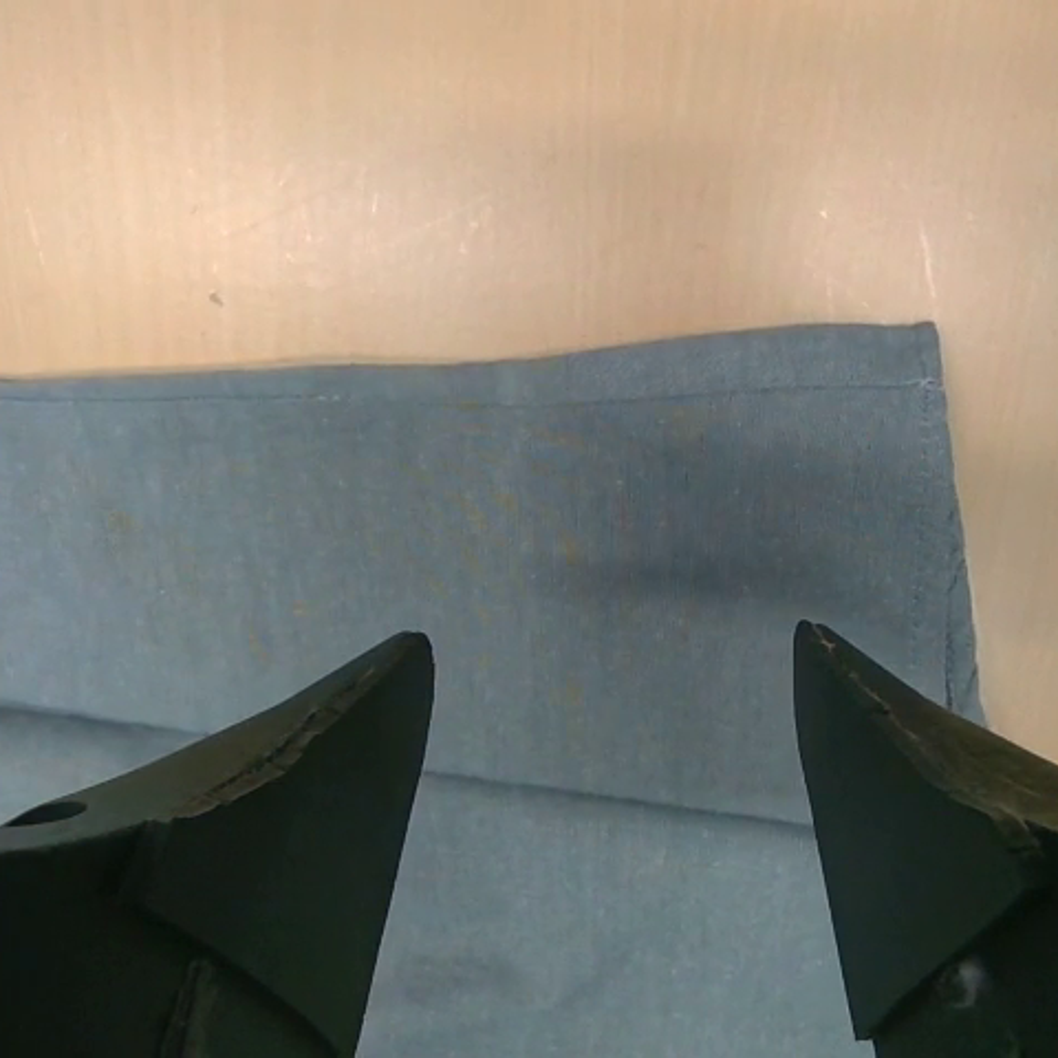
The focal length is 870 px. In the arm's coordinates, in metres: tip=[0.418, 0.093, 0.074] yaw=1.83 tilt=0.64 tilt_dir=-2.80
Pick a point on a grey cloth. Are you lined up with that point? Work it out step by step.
Grey cloth: pixel (609, 527)
Spot straight below the gripper: (629, 579)
Error right in the image ~ -0.004 m
Error up in the image ~ 0.011 m
Image right, in the arm's axes = (cos(yaw), sin(yaw)) = (cos(1.83), sin(1.83)) = (-0.256, 0.967)
Image up, in the arm's axes = (-sin(yaw), cos(yaw)) = (-0.967, -0.256)
Move = error right * image right + error up * image up = -0.004 * (-0.256, 0.967) + 0.011 * (-0.967, -0.256) = (-0.010, -0.007) m
Goal = tip + move = (0.418, 0.093) + (-0.010, -0.007) = (0.408, 0.086) m
Length of the move = sqrt((-0.010)**2 + (-0.007)**2) = 0.012 m
Lined up (within 0.02 m)? 0.012 < 0.02, so yes
